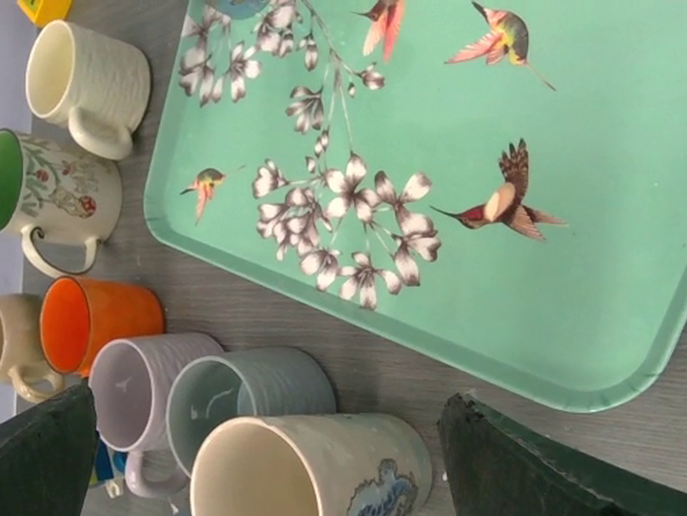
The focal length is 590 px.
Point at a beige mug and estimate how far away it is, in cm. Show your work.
Location: (87, 71)
Edges: (27, 68), (144, 110)
Apparent size = √((144 − 27)² + (110 − 68)²) = 124 px
Real size ≈ 12.1 cm
Distance = focal length × real size ÷ apparent size = 590 × 12.1 ÷ 124 = 57.6 cm
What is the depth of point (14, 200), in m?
0.57
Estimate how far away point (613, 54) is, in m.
0.32
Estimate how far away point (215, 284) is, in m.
0.52
